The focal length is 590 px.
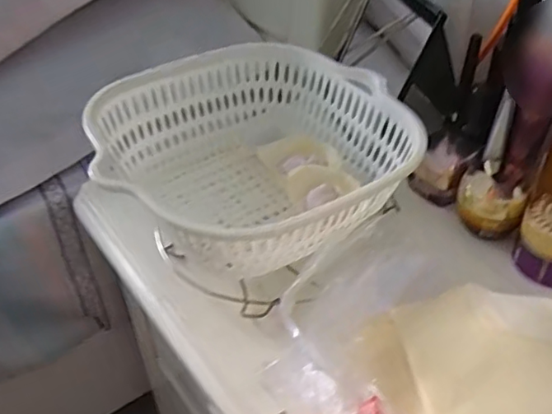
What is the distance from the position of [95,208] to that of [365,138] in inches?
9.56

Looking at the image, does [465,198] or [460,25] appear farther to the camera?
[460,25]

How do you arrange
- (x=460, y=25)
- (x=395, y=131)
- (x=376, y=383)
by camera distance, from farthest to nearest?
(x=460, y=25) → (x=395, y=131) → (x=376, y=383)

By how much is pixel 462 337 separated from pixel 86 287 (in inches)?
16.75

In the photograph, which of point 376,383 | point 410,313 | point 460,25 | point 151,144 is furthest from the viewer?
point 460,25

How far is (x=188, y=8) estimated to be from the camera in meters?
0.730

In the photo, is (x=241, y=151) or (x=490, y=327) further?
(x=241, y=151)

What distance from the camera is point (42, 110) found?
609 millimetres

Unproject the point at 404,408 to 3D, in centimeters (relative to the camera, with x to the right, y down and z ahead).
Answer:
(6.8, 10.7, 30.9)

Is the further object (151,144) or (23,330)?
(23,330)

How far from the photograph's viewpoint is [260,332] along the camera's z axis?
1.330 ft

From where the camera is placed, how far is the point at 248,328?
1.321 feet

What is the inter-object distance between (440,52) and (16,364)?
0.523m

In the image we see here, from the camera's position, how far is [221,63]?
0.511 meters

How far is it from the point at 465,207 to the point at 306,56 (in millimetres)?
184

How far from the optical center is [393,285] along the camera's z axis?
366 mm

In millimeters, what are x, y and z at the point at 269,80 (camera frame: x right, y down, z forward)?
(-5, -112, 524)

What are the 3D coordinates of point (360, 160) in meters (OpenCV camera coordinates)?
(0.067, -0.037, 0.471)

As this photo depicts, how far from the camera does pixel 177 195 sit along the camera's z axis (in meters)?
0.478

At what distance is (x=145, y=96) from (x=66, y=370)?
0.398m

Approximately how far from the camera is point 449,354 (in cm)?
32.0

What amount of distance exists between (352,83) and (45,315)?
15.25 inches

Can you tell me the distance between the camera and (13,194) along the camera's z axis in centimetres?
56.5
